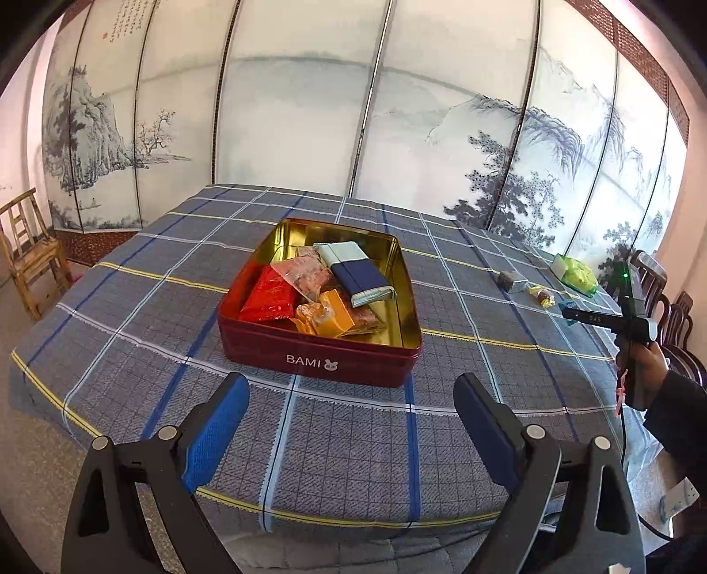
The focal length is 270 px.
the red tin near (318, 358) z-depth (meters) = 0.219
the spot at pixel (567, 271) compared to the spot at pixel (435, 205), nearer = spot at pixel (567, 271)
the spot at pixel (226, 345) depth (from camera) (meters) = 0.220
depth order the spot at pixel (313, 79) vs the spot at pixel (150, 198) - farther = spot at pixel (150, 198)
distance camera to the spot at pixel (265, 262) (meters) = 0.334
